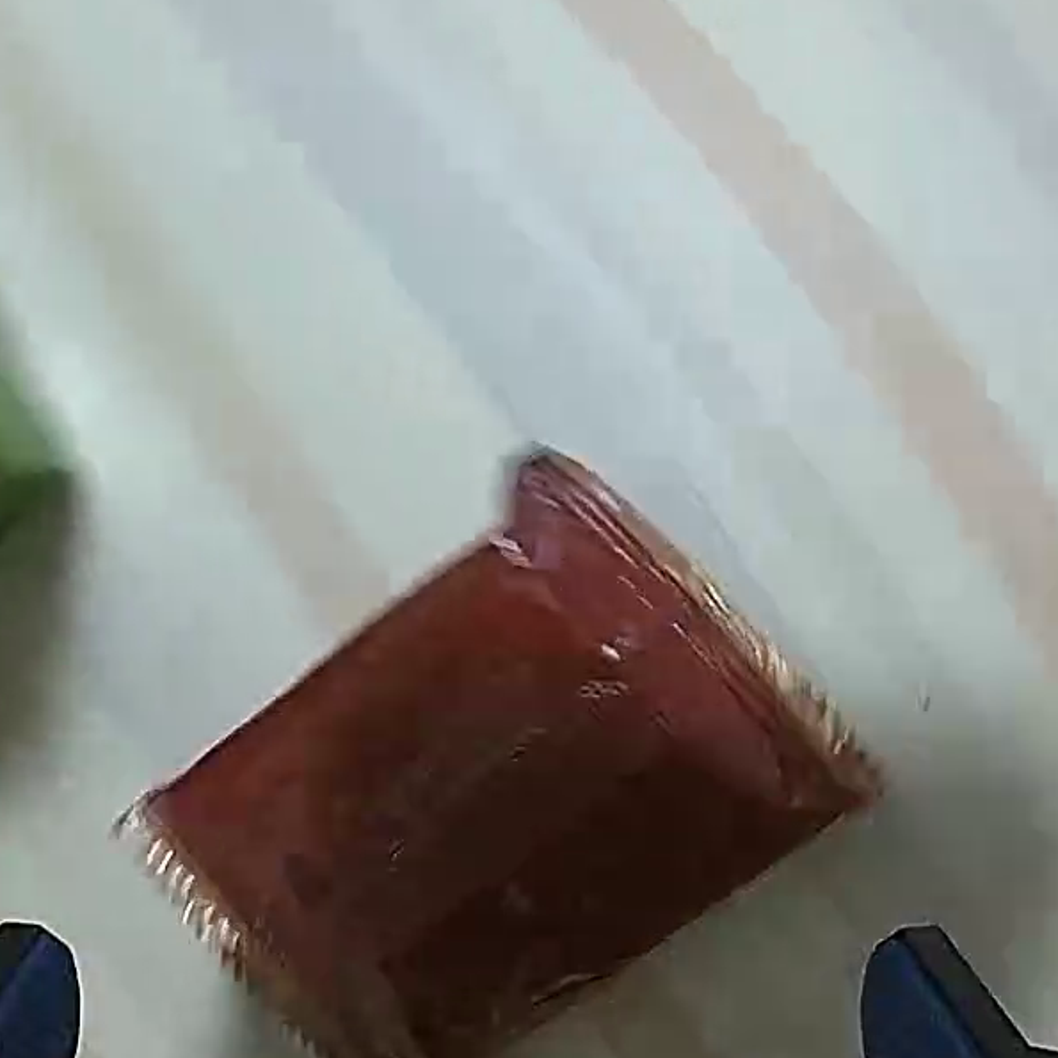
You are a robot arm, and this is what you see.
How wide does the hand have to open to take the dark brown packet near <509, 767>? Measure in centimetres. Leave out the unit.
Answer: 6.1
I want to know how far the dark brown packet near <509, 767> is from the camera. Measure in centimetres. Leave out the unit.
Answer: 15.0
